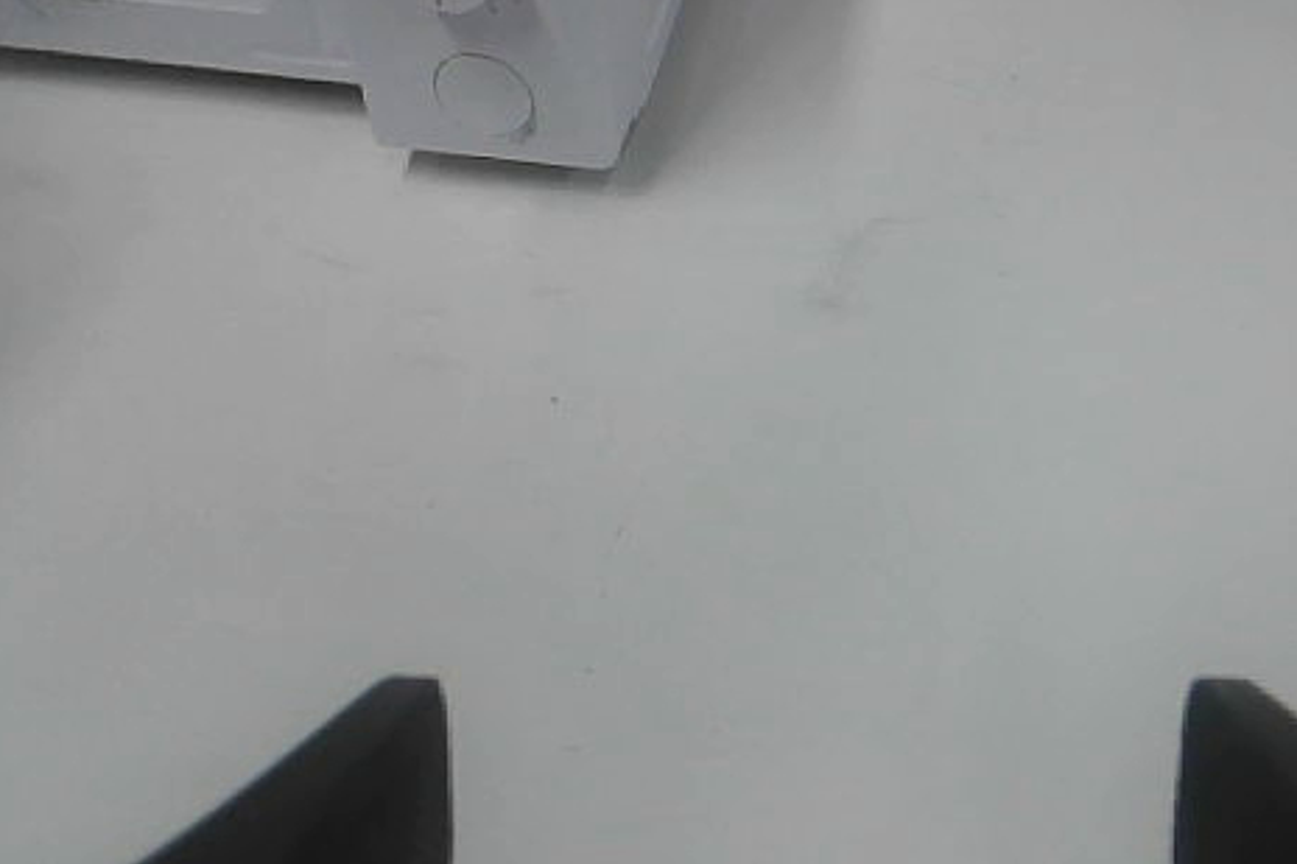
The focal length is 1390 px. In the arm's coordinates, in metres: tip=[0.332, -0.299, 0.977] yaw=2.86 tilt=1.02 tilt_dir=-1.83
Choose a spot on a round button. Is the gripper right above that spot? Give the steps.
Round button: pixel (482, 90)
Where the gripper would land: below the image
Gap right in the image ≈ -0.122 m
Gap up in the image ≈ 0.350 m
Image right, in the arm's axes = (cos(yaw), sin(yaw)) = (cos(2.86), sin(2.86)) = (-0.961, 0.278)
Image up, in the arm's axes = (-sin(yaw), cos(yaw)) = (-0.278, -0.961)
Move = gap right × image right + gap up × image up = -0.122 × (-0.961, 0.278) + 0.350 × (-0.278, -0.961) = (0.020, -0.370) m
Target = tip + move = (0.332, -0.299) + (0.020, -0.370) = (0.352, -0.669) m
Distance to move = √(0.020² + (-0.370)²) = 0.371 m
Lined up (within 0.02 m)? 0.371 ≥ 0.02, so no
